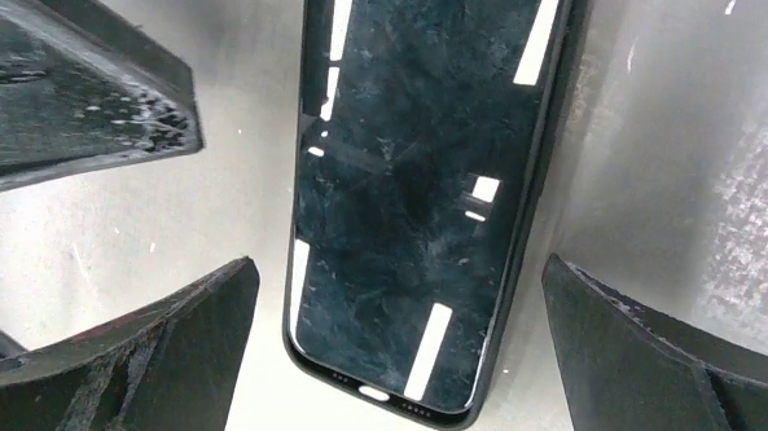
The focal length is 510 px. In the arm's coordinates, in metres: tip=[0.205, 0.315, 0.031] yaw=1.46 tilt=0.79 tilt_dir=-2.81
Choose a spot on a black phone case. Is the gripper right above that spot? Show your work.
Black phone case: at (444, 422)
Going straight down, the gripper lands at: (405, 266)
Gap right in the picture ≈ 0.011 m
Gap up in the picture ≈ -0.055 m
Picture right, in the arm's axes = (cos(yaw), sin(yaw)) = (cos(1.46), sin(1.46)) = (0.111, 0.994)
Picture up, in the arm's axes = (-sin(yaw), cos(yaw)) = (-0.994, 0.111)
Move = gap right × picture right + gap up × picture up = 0.011 × (0.111, 0.994) + (-0.055) × (-0.994, 0.111) = (0.056, 0.005) m
Goal = tip + move = (0.205, 0.315) + (0.056, 0.005) = (0.261, 0.320) m
Distance to move = √(0.056² + 0.005²) = 0.056 m
Lined up (within 0.02 m)? 0.056 ≥ 0.02, so no
